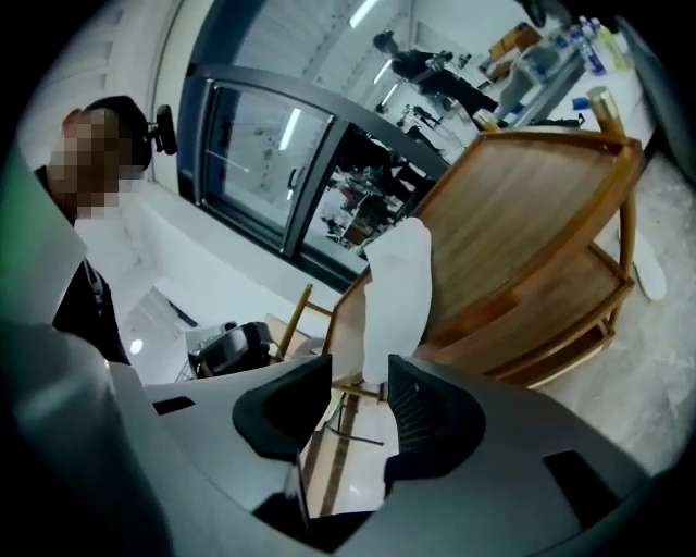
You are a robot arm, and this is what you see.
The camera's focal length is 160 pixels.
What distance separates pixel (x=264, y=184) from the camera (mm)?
805 mm
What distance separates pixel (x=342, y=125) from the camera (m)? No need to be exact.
0.51 m
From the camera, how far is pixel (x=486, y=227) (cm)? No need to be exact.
15 cm
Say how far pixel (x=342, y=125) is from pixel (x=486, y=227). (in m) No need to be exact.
0.68 m
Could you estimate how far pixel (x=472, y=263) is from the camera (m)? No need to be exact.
0.15 m
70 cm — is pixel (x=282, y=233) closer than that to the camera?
no
